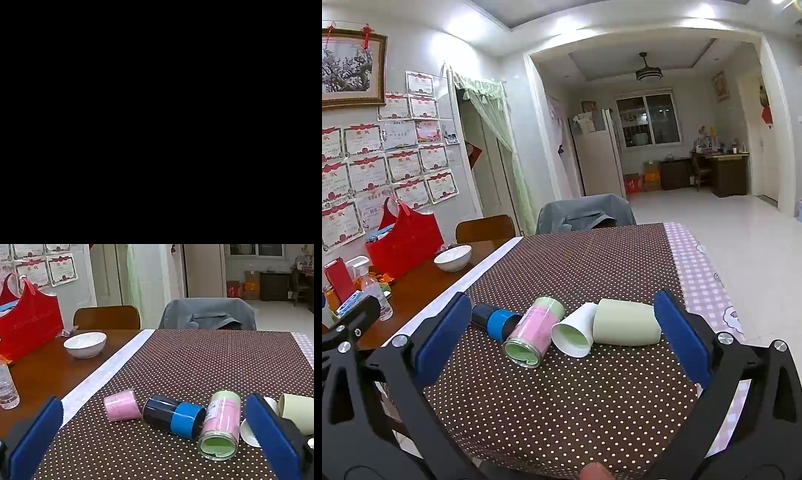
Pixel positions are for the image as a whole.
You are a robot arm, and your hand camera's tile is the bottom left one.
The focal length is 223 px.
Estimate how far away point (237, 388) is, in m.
0.514
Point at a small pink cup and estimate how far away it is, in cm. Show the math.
Position in the image: (120, 404)
Edge pixels: (116, 393), (126, 420)
Span in the image = √((126 - 116)² + (420 - 393)²) = 29 px
Physical span ≈ 5.9 cm
Distance = focal length · physical span / span in the image = 223 · 5.9 / 29 = 45.4 cm
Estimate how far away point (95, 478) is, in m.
0.305
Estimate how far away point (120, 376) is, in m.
0.637
